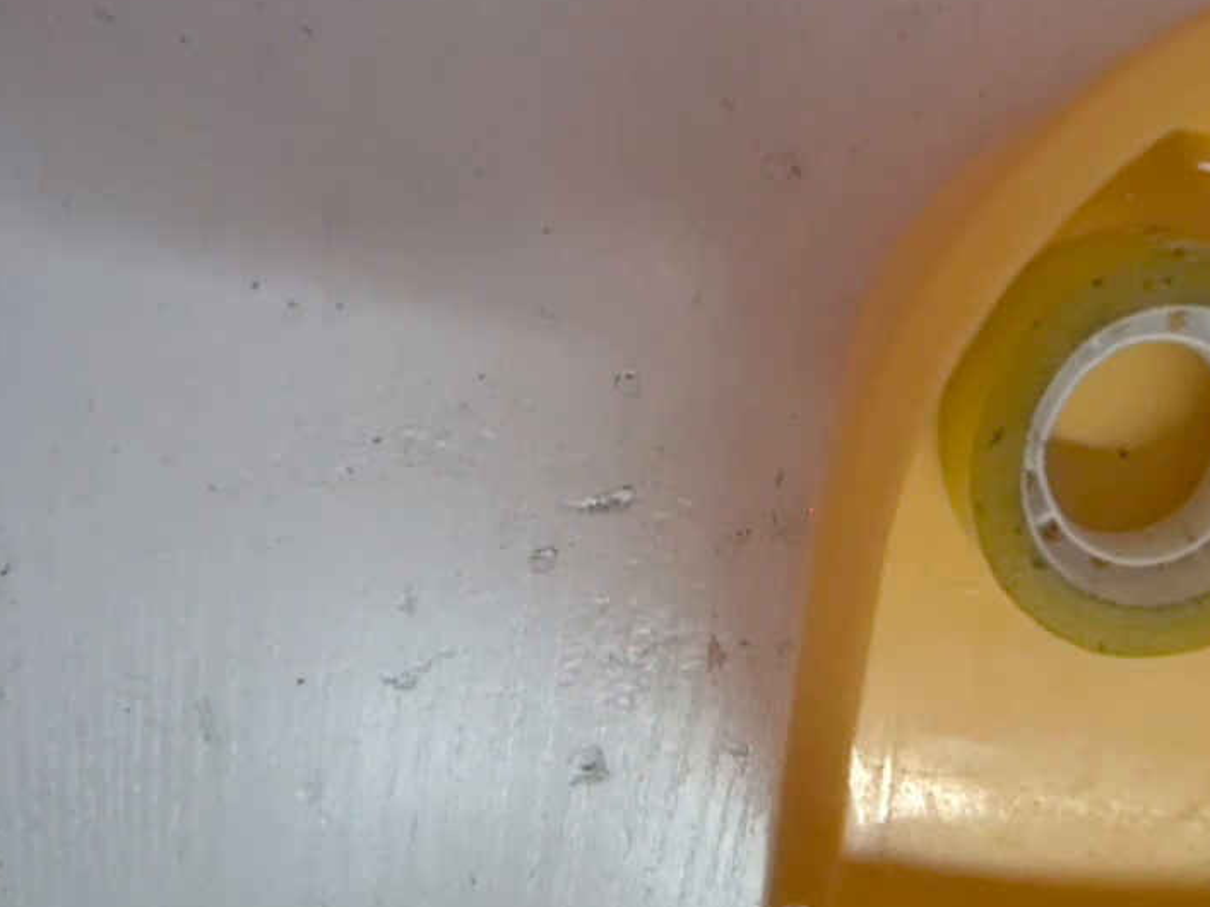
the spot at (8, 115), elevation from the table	0.0 centimetres
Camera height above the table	15.0 centimetres
